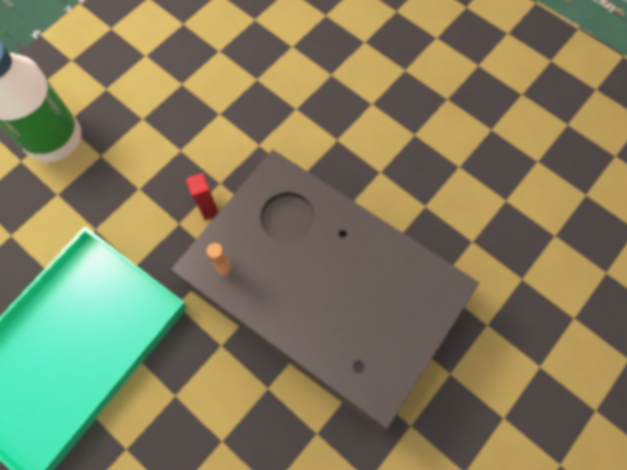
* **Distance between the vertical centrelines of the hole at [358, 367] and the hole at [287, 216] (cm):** 12
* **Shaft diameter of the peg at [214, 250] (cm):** 1
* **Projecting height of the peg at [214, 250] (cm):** 4
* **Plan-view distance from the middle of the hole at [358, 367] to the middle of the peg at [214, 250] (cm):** 12
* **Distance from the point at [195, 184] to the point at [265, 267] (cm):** 8
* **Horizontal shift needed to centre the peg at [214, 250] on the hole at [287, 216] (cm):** 6
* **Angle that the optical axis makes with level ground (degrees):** 70
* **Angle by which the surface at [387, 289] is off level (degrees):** 0
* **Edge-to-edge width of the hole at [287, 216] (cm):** 4
